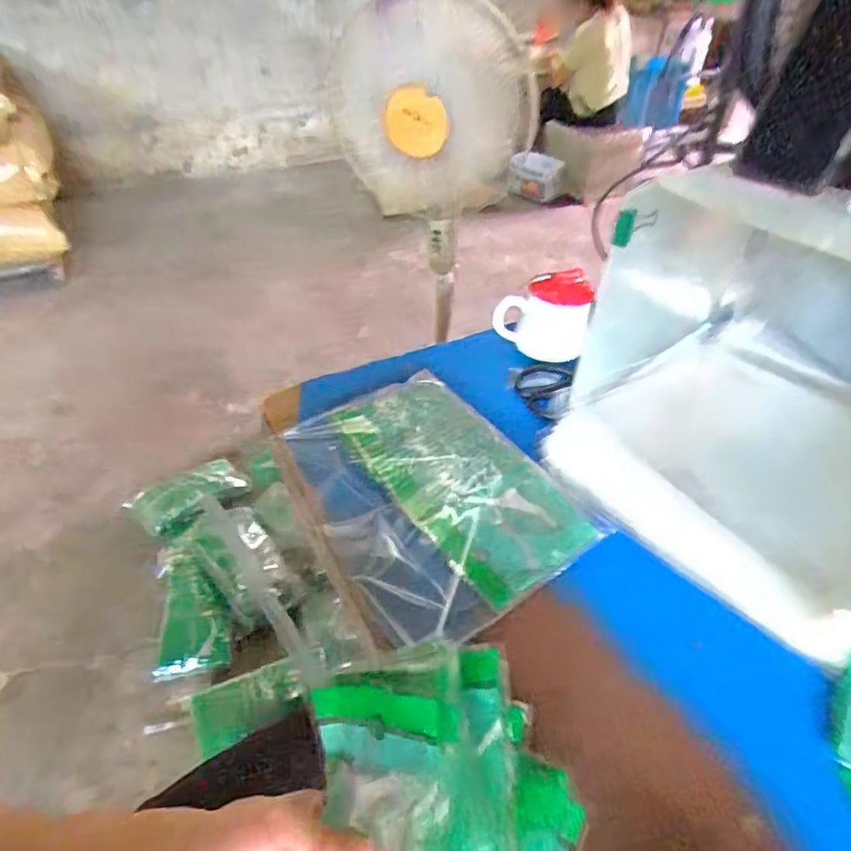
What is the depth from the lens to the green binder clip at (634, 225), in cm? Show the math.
Edge pixels: (611, 245), (656, 211)
True span across the view ≈ 5.0 cm
Apparent span = √((656 - 611)² + (245 - 211)²) = 56 px
Focal length ≈ 560 px
Depth = focal length × true span / apparent span = 560 × 5.0 / 56 = 50.0 cm
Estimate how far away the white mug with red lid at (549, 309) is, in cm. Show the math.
Edge pixels: (492, 313), (590, 313)
True span across the view ≈ 12.6 cm
Apparent span = 590 - 492 = 98 px
Depth = focal length × true span / apparent span = 560 × 12.6 / 98 = 72.0 cm
